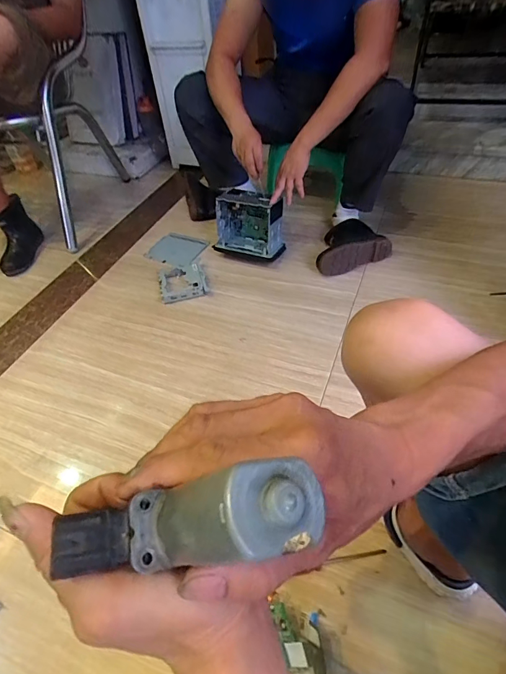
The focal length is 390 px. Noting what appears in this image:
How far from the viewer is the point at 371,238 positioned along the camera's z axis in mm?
1090

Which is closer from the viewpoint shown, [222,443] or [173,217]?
[222,443]

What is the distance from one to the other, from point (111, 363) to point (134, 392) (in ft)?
0.379

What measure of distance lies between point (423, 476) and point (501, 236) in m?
1.170

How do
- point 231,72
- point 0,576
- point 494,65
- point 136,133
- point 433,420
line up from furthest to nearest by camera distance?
point 136,133 → point 494,65 → point 231,72 → point 0,576 → point 433,420

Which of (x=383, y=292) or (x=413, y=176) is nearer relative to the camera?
(x=383, y=292)

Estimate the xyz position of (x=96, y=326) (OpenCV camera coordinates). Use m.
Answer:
(-0.424, -0.028, 1.065)

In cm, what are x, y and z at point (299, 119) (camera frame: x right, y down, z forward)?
(14.1, -65.3, 118.0)

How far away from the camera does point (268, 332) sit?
1.006 m

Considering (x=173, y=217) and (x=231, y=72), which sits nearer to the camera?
(x=231, y=72)

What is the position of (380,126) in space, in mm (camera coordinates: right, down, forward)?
(308, -510, 949)

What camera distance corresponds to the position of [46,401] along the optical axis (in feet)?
2.981

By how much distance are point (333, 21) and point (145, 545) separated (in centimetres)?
84.2

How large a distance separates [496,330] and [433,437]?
883 mm

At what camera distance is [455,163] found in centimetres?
131.1

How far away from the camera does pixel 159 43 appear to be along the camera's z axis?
3.830 ft

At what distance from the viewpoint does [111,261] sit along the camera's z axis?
50.36 inches

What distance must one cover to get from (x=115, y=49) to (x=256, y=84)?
592 mm

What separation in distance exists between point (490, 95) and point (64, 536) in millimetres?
1572

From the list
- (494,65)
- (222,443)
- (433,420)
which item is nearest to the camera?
(222,443)

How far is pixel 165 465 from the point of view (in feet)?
0.567

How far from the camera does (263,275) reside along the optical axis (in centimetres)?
114.4

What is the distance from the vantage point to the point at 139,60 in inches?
53.10
